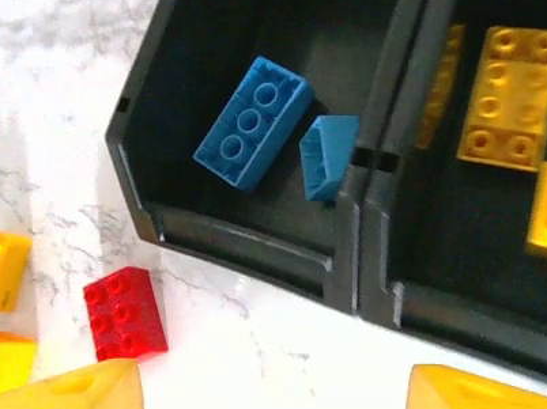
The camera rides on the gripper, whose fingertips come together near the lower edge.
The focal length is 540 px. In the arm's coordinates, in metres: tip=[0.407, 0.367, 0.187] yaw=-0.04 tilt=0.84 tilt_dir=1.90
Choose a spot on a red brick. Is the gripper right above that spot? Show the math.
Red brick: at (125, 311)
Going straight down, the gripper lands at: (414, 378)
Error right in the picture ≈ -0.142 m
Error up in the picture ≈ 0.032 m
Picture right, in the arm's axes = (cos(yaw), sin(yaw)) = (cos(-0.04), sin(-0.04)) = (0.999, -0.040)
Picture up, in the arm's axes = (-sin(yaw), cos(yaw)) = (0.040, 0.999)
Move = error right × picture right + error up × picture up = -0.142 × (0.999, -0.040) + 0.032 × (0.040, 0.999) = (-0.141, 0.038) m
New position = tip + move = (0.407, 0.367) + (-0.141, 0.038) = (0.266, 0.405) m
Length of the move = √((-0.141)² + 0.038²) = 0.146 m
Lined up (within 0.02 m)? 0.146 ≥ 0.02, so no
